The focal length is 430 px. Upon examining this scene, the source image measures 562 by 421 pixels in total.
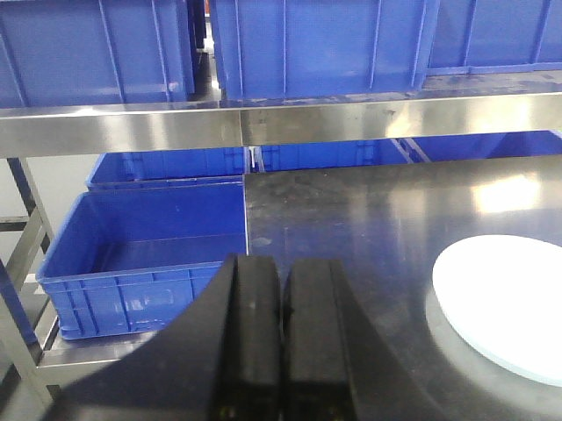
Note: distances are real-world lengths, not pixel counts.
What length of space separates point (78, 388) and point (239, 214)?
3.717 ft

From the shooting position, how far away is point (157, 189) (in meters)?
1.137

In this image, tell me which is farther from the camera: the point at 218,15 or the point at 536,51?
the point at 536,51

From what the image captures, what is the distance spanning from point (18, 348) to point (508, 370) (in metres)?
0.819

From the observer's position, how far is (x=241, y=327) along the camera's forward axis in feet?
0.291

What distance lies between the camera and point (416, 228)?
20.66 inches

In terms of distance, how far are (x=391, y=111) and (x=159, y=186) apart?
2.328 ft

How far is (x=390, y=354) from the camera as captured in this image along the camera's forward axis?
0.257 feet

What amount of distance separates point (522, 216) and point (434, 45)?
0.350 metres

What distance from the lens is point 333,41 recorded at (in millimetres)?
627

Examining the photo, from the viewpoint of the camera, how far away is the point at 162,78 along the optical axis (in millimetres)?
621

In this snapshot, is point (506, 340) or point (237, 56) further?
point (237, 56)

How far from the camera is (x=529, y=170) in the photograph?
0.636 metres

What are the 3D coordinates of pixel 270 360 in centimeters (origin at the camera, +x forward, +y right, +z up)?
(8.0, 0.0, -3.1)

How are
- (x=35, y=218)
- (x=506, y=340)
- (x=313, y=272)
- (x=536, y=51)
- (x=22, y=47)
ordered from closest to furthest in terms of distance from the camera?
(x=313, y=272) → (x=506, y=340) → (x=22, y=47) → (x=536, y=51) → (x=35, y=218)

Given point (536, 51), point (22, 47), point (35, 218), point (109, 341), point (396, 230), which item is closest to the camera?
point (396, 230)

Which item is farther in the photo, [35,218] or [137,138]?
[35,218]

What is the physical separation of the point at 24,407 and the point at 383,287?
45.90 inches

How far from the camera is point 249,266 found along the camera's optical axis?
0.358ft

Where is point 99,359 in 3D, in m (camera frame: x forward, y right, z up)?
(0.873, -0.342, -0.337)

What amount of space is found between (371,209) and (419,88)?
9.33 inches

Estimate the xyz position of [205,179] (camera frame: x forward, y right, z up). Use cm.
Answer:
(115.4, -17.2, 3.2)

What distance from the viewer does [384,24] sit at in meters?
0.622
